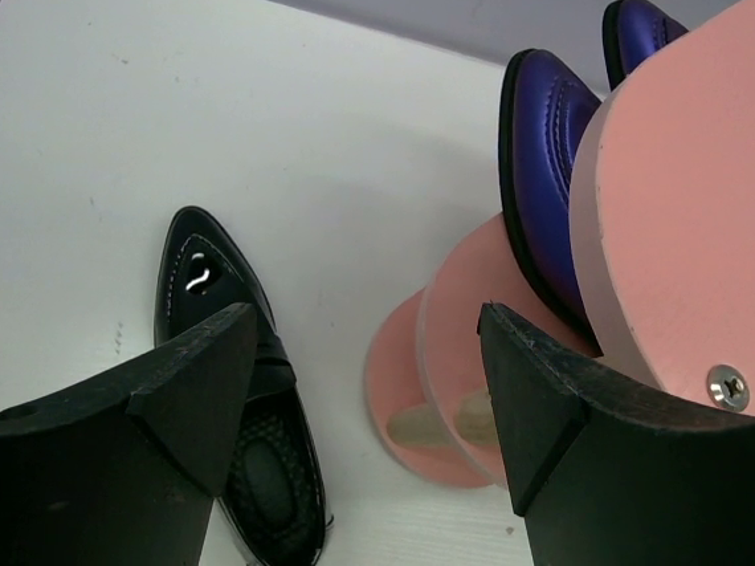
**Question:** If I tell you to grab whichever is farther right in the image, which do you take, the dark purple shoe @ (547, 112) or the black loafer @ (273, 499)?
A) the dark purple shoe B) the black loafer
**Answer:** A) the dark purple shoe

**Question:** To bring the dark purple shoe horizontally closer to the black loafer, is moving it leftward in the image the wrong way?
A) no B) yes
**Answer:** A) no

**Question:** Scrolling through this picture from its lower end, which of the dark purple shoe or the black loafer do you come across first?
A) the black loafer B) the dark purple shoe
**Answer:** A) the black loafer

**Question:** A graduated filter darkens the photo progressively toward its top edge. Which of the dark purple shoe or the black loafer gets darkened more?
A) the black loafer B) the dark purple shoe
**Answer:** B) the dark purple shoe

